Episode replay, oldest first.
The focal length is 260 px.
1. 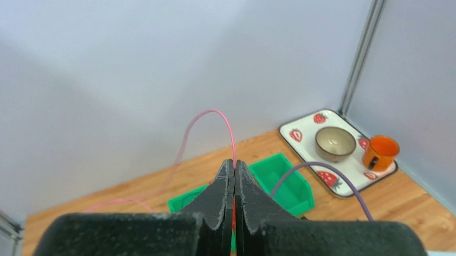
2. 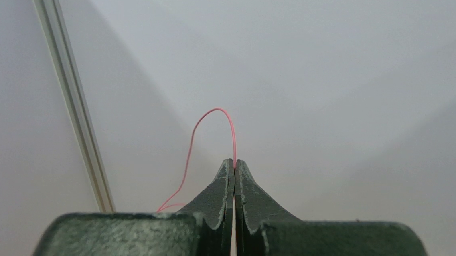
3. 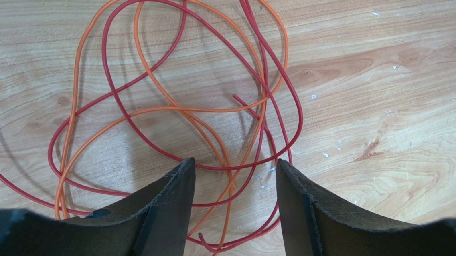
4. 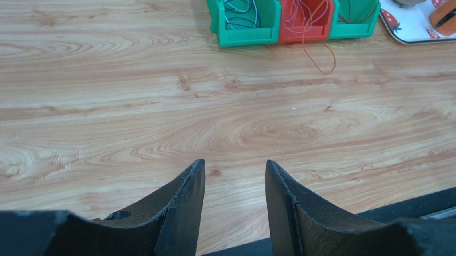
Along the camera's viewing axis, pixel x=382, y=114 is 53.8 cm out.
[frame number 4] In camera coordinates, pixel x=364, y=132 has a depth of 51.2 cm.
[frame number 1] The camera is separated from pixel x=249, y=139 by 95.3 cm.
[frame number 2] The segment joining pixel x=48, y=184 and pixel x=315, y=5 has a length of 67.3 cm.
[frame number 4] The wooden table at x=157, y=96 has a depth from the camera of 45.1 cm.
